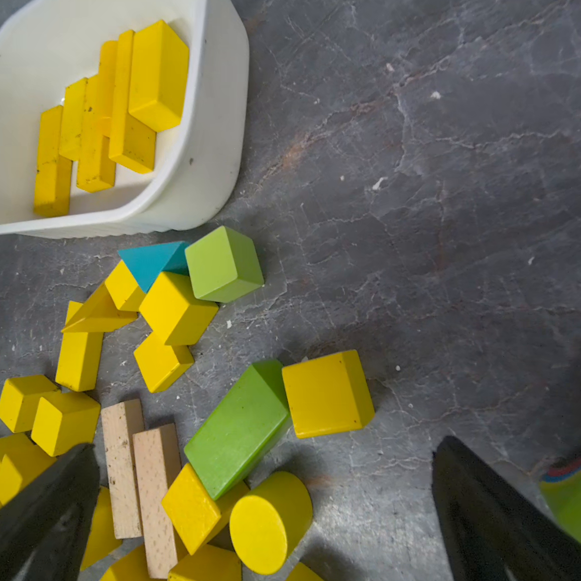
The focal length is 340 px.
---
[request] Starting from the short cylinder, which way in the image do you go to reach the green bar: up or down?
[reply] up
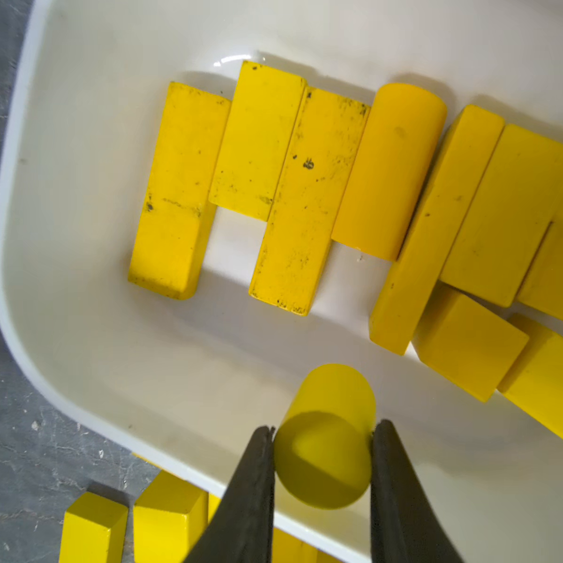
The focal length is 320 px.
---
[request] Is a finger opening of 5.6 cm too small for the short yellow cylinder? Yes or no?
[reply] no
